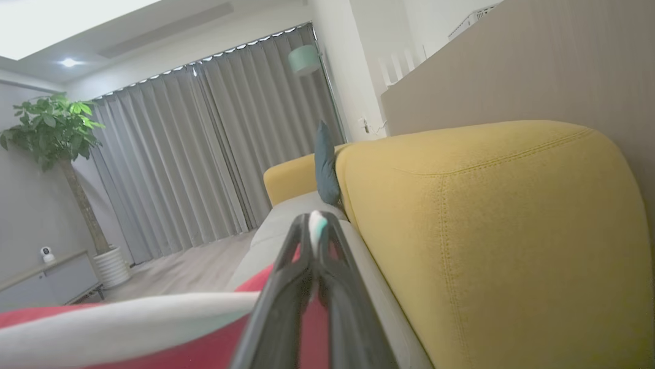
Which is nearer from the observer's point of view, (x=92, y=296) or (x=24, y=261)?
(x=24, y=261)

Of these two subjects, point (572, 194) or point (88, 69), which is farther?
point (88, 69)

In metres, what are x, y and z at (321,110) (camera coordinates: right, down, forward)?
(-0.074, -0.877, 3.626)

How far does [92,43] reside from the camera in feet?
9.614

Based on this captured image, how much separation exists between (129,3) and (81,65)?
48.43 inches

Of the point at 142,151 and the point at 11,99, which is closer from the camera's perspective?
the point at 11,99

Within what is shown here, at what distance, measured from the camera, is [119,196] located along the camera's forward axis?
11.740ft

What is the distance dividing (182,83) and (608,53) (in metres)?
3.853

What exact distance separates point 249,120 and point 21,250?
8.106ft

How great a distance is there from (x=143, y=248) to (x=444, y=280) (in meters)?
4.131

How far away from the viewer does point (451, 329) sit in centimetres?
43.7

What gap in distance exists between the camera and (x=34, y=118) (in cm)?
260.1

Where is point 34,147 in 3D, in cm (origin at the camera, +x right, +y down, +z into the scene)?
(-271.0, -35.2, 260.5)

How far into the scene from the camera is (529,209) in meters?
0.384

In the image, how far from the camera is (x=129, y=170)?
355.7cm

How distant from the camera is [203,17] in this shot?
10.575 feet

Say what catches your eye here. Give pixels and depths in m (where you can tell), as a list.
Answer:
- yellow backrest (503,248): 0.388 m
- cloth (103,345)

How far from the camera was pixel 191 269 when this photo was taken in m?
2.752
